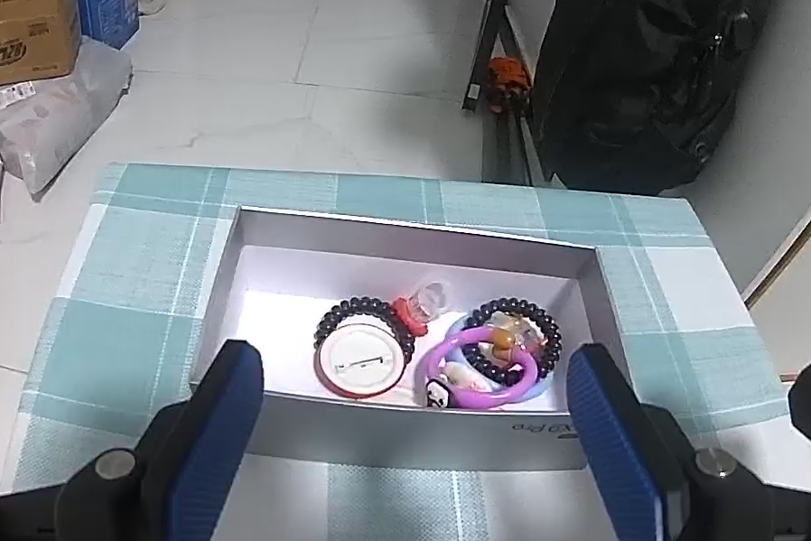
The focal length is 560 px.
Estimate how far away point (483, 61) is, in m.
1.122
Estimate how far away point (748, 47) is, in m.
0.450
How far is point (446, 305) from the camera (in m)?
0.299
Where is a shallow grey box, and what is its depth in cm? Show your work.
Pixel: (284, 267)
Opposite edges: (400, 466), (424, 226)
Span in the image = √((424 − 400)² + (466 − 226)²) = 241 px
Actual span ≈ 11.3 cm
Depth = focal length × actual span / span in the image = 560 × 11.3 / 241 = 26.3 cm
